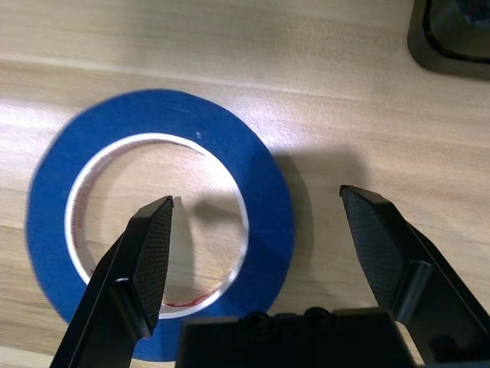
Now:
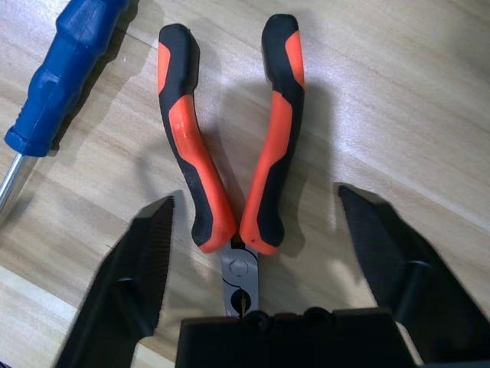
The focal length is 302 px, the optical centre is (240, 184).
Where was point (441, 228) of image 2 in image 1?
[78, 73]
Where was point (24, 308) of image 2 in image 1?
out of view
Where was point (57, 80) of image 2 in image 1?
out of view
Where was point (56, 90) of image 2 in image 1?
out of view
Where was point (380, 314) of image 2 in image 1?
on the gripper
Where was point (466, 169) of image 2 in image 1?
[75, 16]
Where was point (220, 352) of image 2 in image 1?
on the gripper
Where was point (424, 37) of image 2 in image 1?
out of view
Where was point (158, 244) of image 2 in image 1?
on the gripper
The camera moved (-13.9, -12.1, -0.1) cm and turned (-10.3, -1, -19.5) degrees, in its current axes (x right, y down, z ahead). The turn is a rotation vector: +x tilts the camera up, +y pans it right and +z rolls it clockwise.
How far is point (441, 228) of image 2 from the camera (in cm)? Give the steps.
In image 1: (78, 73)
Lens distortion: small
Without the rotation = (78, 73) rotated by (10.3, 1, 19.5) degrees = (128, -45)
Shift in x = 128 - 441 = -313 px
Pixels from centre = 128 - 240 = -112 px
Depth = (focal length · move right - pixels from centre · move ahead) / shift = (302 · (-13.9) - (-112) · (-0.1)) / (-313) = (-4197.8 - 11.2) / (-313) = -4209 / (-313) = 13.4 cm
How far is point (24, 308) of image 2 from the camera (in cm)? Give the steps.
In image 1: out of view, so can't triangulate
Estimated depth ≈ 16.1 cm
